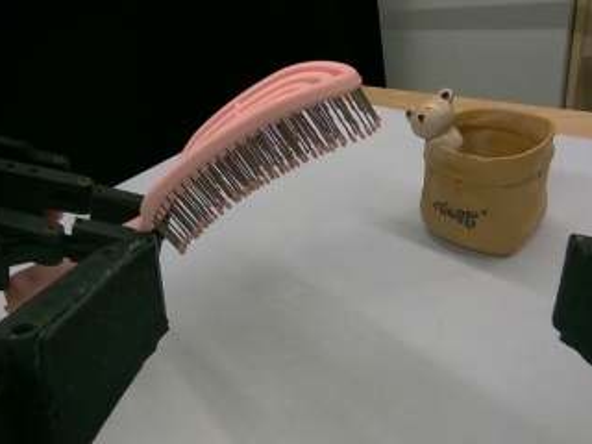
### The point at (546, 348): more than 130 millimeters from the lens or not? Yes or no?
Yes.

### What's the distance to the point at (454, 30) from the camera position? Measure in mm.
1396

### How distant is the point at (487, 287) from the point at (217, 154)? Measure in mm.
184

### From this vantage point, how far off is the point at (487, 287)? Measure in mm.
246

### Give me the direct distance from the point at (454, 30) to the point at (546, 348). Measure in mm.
1475

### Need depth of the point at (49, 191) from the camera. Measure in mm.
218

